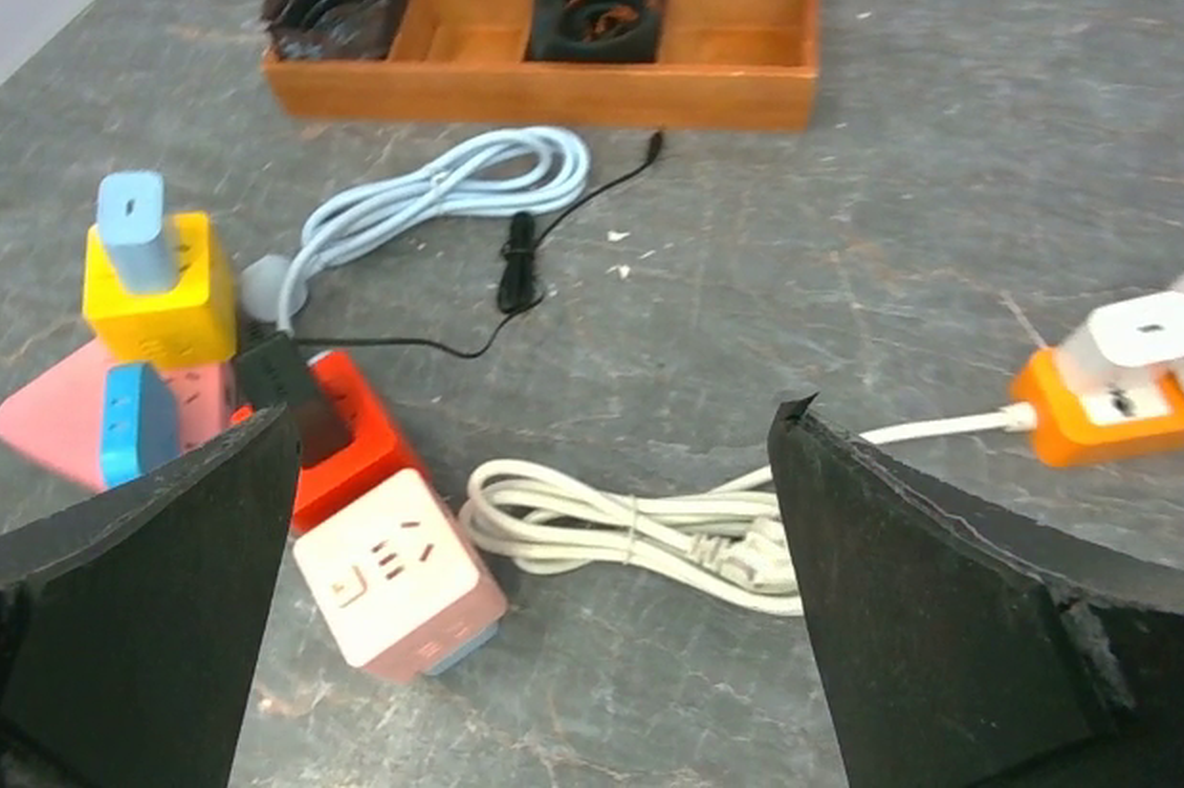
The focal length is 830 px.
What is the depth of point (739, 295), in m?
0.456
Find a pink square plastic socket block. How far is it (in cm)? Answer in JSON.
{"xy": [396, 576], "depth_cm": 32.2}
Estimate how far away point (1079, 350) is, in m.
0.356
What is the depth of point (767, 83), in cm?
47.1
